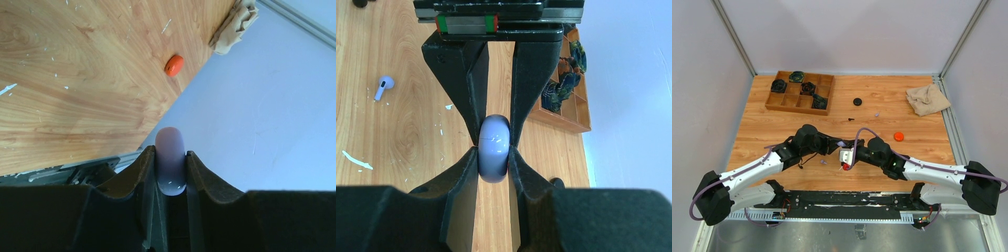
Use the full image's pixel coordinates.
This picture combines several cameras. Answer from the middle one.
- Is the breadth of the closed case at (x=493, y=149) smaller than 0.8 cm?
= no
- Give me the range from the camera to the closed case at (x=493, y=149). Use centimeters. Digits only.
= 12.6
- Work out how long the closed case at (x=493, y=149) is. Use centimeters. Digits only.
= 4.6
